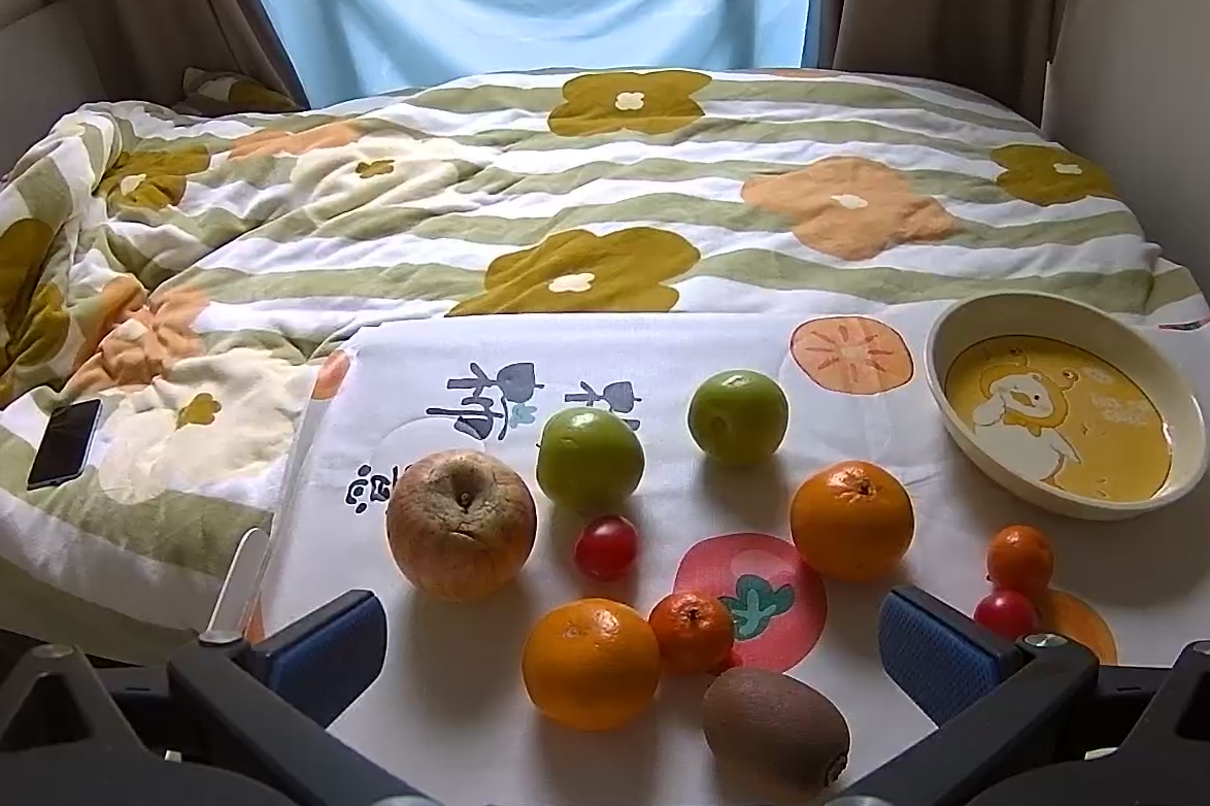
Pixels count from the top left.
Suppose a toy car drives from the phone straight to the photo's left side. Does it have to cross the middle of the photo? No
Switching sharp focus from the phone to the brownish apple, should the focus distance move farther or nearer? Nearer
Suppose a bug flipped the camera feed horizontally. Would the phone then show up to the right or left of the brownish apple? Right
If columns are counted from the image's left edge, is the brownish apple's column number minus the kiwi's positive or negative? Negative
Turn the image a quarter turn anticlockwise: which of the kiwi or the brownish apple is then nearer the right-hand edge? The kiwi
